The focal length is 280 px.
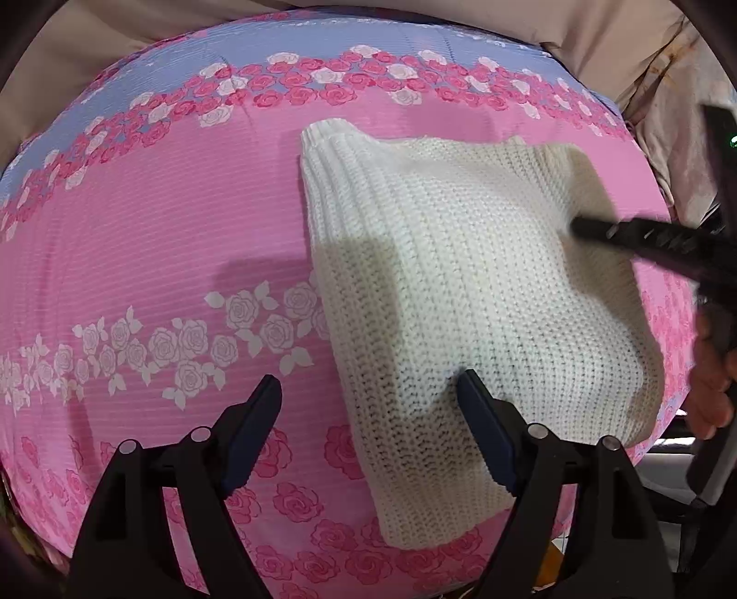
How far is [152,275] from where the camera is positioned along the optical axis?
0.527 feet

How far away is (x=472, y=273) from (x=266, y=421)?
4.25 inches

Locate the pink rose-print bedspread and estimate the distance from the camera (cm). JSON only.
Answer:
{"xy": [152, 239], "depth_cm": 16.6}

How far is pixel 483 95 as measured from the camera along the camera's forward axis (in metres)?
0.259

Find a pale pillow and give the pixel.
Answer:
(668, 119)

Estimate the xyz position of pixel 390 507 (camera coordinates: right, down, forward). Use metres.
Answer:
(0.012, 0.103, 0.112)

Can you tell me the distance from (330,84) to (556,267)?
0.266 meters

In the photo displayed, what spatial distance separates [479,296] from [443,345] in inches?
1.13

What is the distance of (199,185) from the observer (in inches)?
7.16

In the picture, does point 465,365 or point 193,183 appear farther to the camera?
point 193,183

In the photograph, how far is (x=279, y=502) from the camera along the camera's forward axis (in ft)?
0.466

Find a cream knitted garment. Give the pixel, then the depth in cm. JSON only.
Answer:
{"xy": [465, 295], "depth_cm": 12.2}

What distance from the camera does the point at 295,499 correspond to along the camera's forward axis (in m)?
0.144

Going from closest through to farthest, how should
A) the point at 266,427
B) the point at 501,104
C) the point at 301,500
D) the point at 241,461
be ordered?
the point at 241,461
the point at 266,427
the point at 301,500
the point at 501,104

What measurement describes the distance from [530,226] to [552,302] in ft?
0.149

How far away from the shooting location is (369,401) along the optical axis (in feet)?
0.388

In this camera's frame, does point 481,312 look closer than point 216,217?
Yes

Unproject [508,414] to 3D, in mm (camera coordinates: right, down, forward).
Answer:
(47, 38, 81)

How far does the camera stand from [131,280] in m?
0.157

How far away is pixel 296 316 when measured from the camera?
0.171 metres
